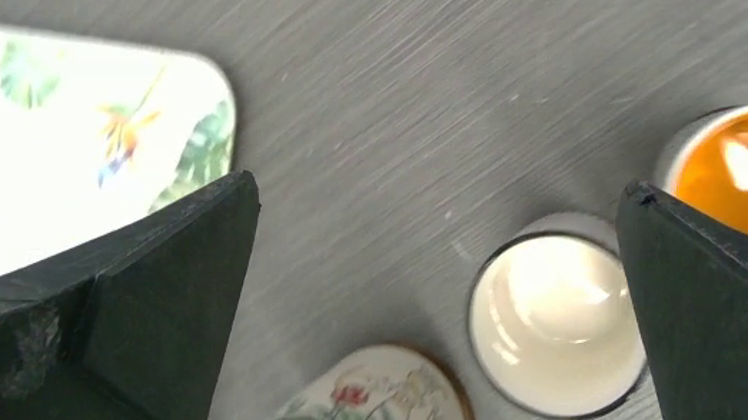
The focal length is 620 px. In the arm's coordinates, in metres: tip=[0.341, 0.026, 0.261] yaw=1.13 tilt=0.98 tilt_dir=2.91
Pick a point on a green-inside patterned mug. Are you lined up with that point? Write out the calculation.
Green-inside patterned mug: at (384, 405)
Going straight down, the gripper lands at: (555, 175)
Error right in the image: about -0.081 m
Error up in the image: about -0.119 m
Image right, in the arm's axes = (cos(yaw), sin(yaw)) = (cos(1.13), sin(1.13)) = (0.427, 0.904)
Image up, in the arm's axes = (-sin(yaw), cos(yaw)) = (-0.904, 0.427)
Move = error right * image right + error up * image up = -0.081 * (0.427, 0.904) + (-0.119) * (-0.904, 0.427) = (0.073, -0.124) m
New position = tip + move = (0.341, 0.026) + (0.073, -0.124) = (0.414, -0.098) m
Length of the move = sqrt(0.073^2 + (-0.124)^2) = 0.144 m
Lined up (within 0.02 m)? 0.144 >= 0.02, so no
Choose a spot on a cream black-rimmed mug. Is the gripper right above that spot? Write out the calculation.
Cream black-rimmed mug: at (557, 343)
Going straight down, the gripper lands at: (555, 175)
Error right in the image: about 0.010 m
Error up in the image: about -0.078 m
Image right, in the arm's axes = (cos(yaw), sin(yaw)) = (cos(1.13), sin(1.13)) = (0.427, 0.904)
Image up, in the arm's axes = (-sin(yaw), cos(yaw)) = (-0.904, 0.427)
Move = error right * image right + error up * image up = 0.010 * (0.427, 0.904) + (-0.078) * (-0.904, 0.427) = (0.075, -0.024) m
New position = tip + move = (0.341, 0.026) + (0.075, -0.024) = (0.416, 0.002) m
Length of the move = sqrt(0.075^2 + (-0.024)^2) = 0.079 m
Lined up (within 0.02 m)? 0.079 >= 0.02, so no
